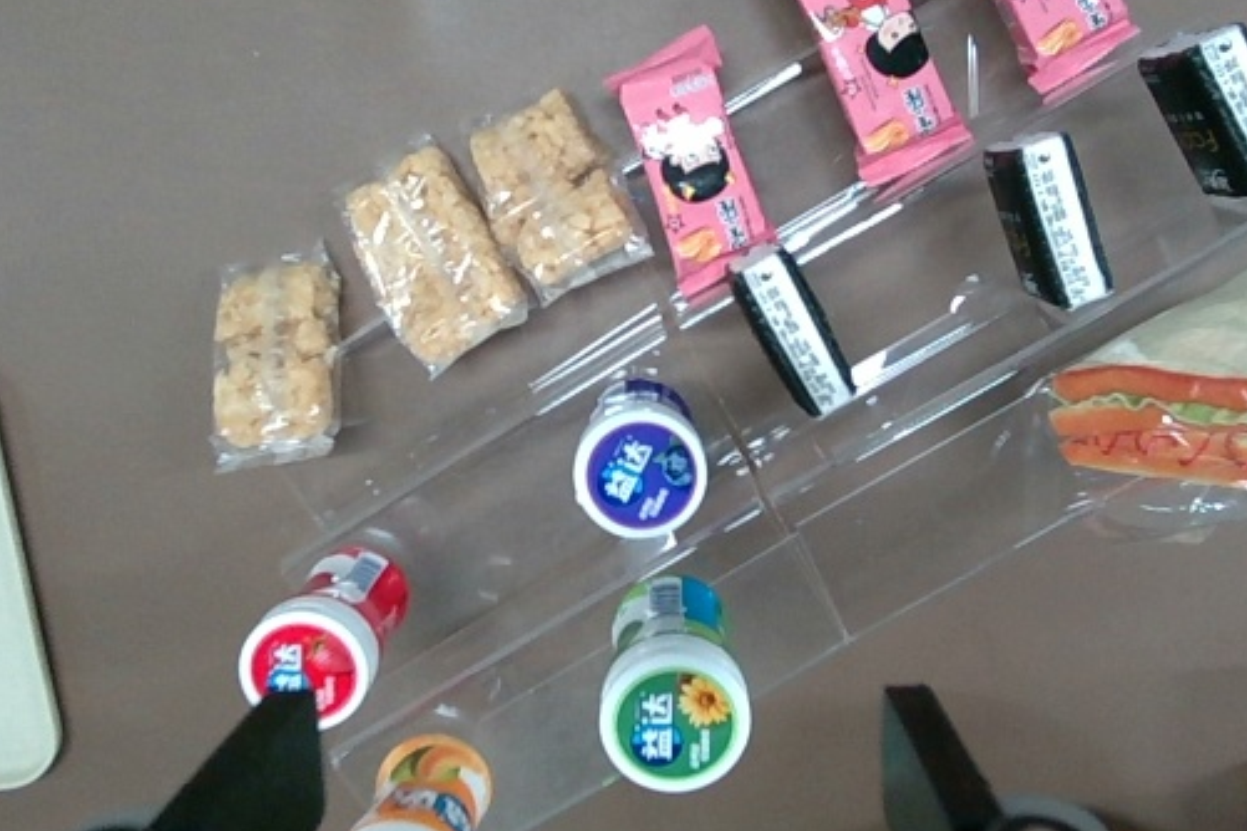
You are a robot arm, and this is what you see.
[request] Determine the physical width of the green-lidded white gum bottle located at (673, 707). Answer in centimetres. Round it.
[reply] I'd put it at 5 cm.
[request] From end to end, how long is the green-lidded white gum bottle located at (673, 707), in centimetres? Round it.
[reply] It's about 9 cm long.
[request] Range to the green-lidded white gum bottle located at (673, 707), in centimetres? Round it.
[reply] Its depth is about 34 cm.
